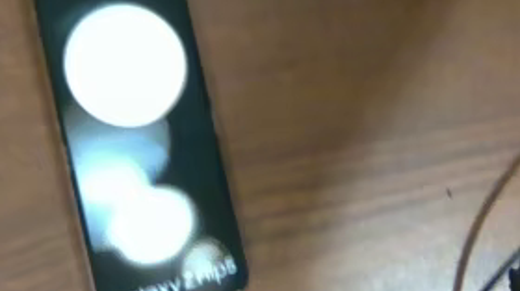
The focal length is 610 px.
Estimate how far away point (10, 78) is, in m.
0.267
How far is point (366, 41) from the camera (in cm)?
34.3
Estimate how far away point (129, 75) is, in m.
0.281
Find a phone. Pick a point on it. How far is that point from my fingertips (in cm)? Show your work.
Where the fingertips would meet: pixel (240, 273), depth ≈ 9.5 cm
Phone: pixel (164, 251), depth ≈ 27.7 cm
Forward = object depth − fingertip depth = 27.7 − 9.5 = 18.2 cm
Right of the fingertips ≈ -3.7 cm
Down from the fingertips ≈ 5.4 cm
Distance = √(forward² + right² + down²) = √(18.2² + (-3.7)² + 5.4²) = 19.3 cm
